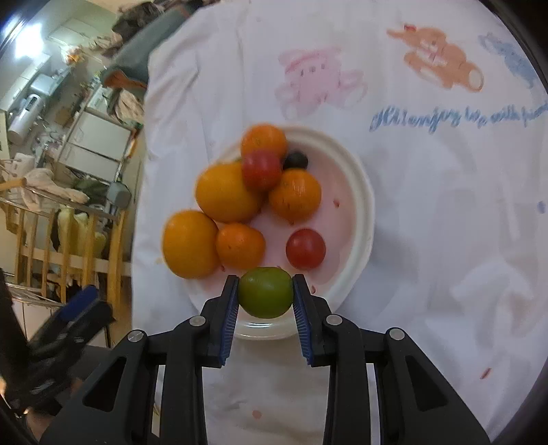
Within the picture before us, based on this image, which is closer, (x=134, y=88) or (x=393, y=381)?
(x=393, y=381)

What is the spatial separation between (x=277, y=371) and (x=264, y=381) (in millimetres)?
18

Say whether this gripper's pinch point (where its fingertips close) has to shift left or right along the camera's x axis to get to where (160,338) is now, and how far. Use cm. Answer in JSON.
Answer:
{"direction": "left", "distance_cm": 4.5}

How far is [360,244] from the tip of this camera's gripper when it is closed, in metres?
0.067

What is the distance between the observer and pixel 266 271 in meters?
0.114

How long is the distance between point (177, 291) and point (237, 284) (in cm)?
14.6

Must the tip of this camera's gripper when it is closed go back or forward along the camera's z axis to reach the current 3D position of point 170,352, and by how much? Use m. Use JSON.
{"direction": "back", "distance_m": 0.069}

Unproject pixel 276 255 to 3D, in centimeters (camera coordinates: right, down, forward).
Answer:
(1.0, 2.5, 18.7)

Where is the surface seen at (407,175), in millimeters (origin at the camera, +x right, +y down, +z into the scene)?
(108, -40, 131)

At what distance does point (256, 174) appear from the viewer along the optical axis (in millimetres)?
156

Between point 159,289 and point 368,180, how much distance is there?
260 millimetres

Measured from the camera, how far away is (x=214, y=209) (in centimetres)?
18.0

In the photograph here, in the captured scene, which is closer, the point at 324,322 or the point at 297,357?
the point at 324,322

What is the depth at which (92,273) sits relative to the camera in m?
1.128

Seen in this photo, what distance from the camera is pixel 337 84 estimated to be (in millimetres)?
181

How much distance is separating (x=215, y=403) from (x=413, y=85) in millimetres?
386

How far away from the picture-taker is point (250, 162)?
0.159m

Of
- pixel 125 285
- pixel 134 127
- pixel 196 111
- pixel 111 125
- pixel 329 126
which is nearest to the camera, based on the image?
pixel 329 126

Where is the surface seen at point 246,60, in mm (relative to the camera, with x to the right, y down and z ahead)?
(-29, -251, 242)

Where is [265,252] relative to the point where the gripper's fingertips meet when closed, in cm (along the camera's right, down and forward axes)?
(-0.1, -1.4, 6.4)

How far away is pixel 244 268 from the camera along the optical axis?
0.178 m

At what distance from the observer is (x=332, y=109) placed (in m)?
0.179

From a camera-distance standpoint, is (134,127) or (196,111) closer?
(196,111)

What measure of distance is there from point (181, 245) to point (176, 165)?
154 millimetres

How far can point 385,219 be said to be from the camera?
13.5 centimetres

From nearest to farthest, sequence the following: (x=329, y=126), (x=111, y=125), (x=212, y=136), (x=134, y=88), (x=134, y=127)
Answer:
(x=329, y=126), (x=212, y=136), (x=134, y=88), (x=111, y=125), (x=134, y=127)

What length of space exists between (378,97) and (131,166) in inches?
90.91
